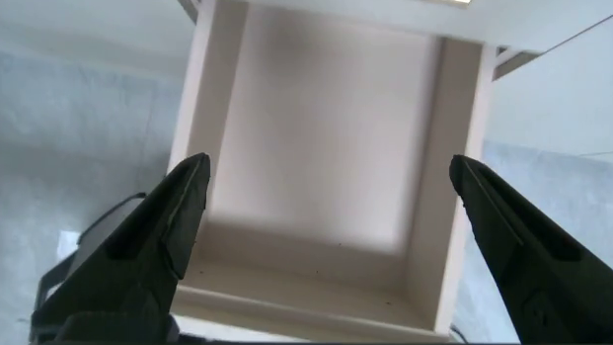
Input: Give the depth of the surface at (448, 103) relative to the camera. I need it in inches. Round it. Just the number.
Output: 17
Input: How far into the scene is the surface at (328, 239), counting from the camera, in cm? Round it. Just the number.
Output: 50
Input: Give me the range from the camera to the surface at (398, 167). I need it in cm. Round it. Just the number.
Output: 50
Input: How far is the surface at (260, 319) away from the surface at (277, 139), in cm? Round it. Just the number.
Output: 26
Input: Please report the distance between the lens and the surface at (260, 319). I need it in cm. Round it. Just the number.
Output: 35
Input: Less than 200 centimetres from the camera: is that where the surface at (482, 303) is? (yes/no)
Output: yes
